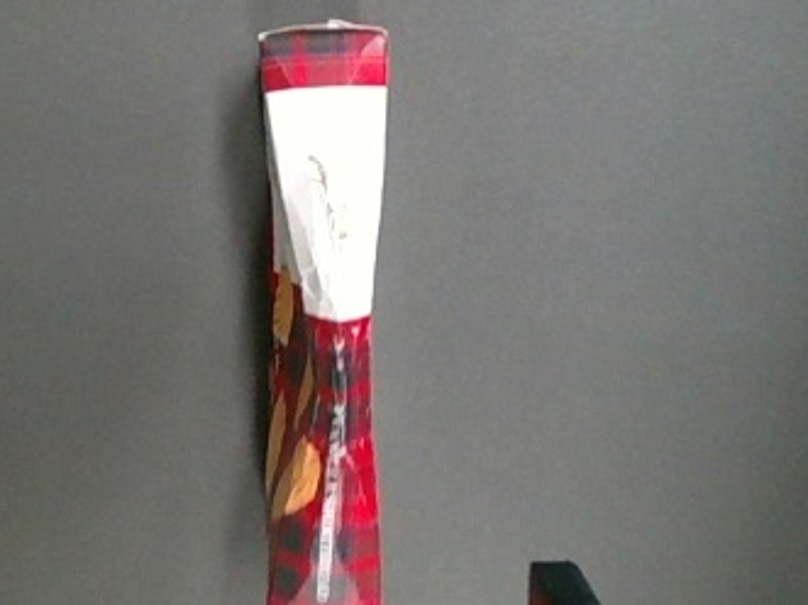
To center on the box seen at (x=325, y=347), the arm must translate right.
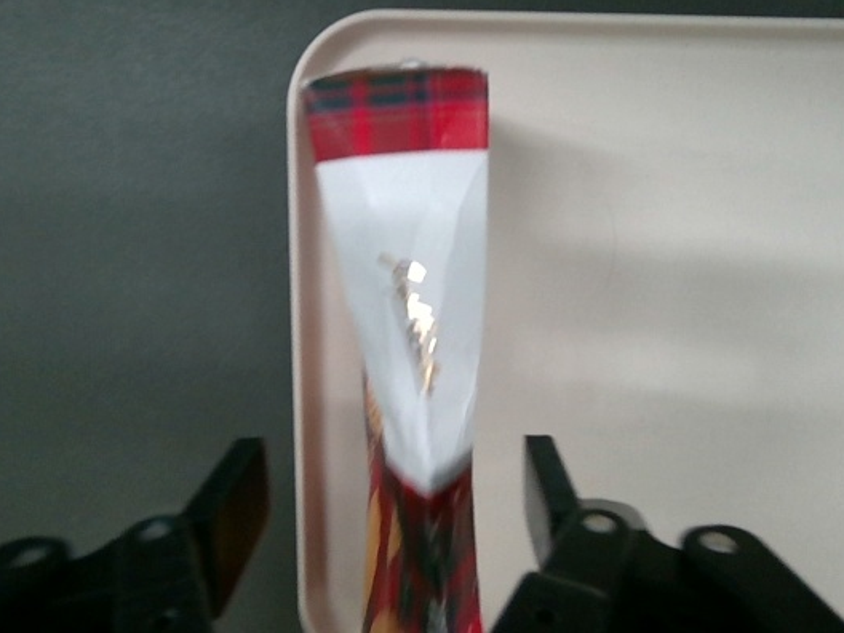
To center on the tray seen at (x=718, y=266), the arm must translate right.
